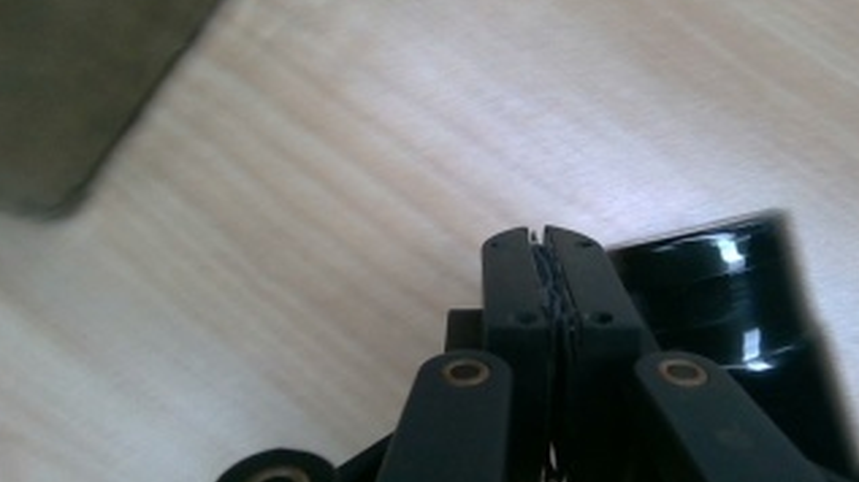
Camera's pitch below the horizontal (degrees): 76 deg
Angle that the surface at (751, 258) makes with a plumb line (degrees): 79 deg
